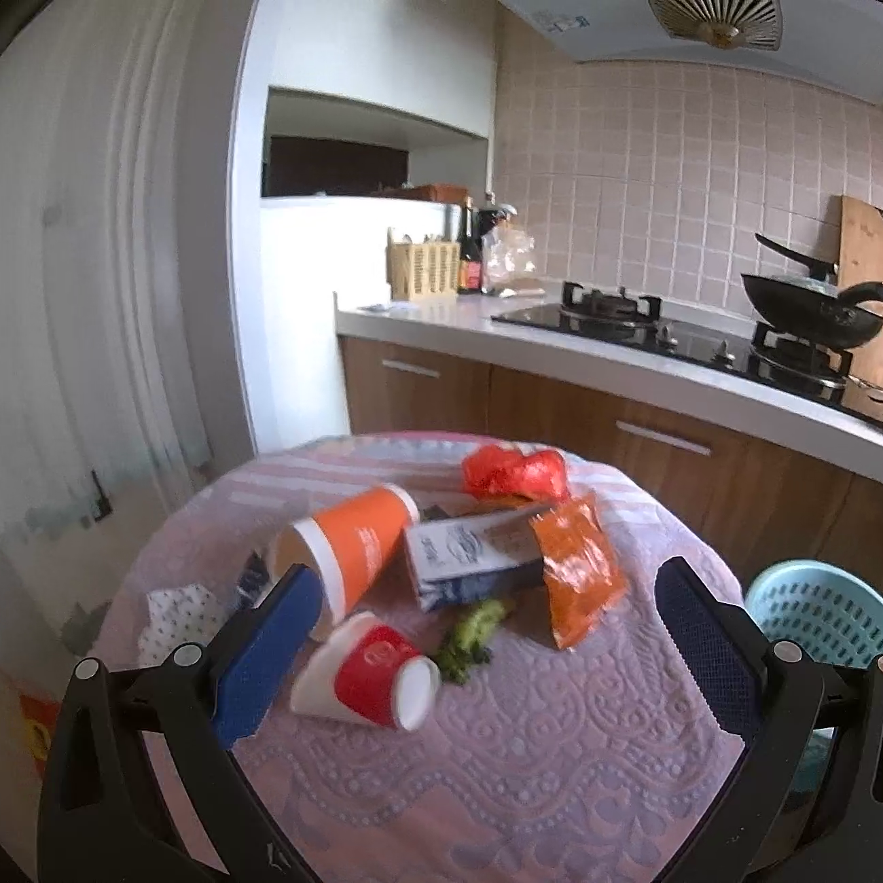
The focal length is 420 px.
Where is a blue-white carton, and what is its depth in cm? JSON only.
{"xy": [473, 557], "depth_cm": 28.6}
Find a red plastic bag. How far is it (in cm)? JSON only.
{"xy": [514, 473], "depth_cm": 38.8}
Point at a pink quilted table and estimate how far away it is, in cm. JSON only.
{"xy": [524, 761], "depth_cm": 20.4}
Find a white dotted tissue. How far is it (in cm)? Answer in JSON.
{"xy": [174, 619], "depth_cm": 24.6}
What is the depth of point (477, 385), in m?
0.713
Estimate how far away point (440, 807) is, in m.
0.173
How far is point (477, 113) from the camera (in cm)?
94.6
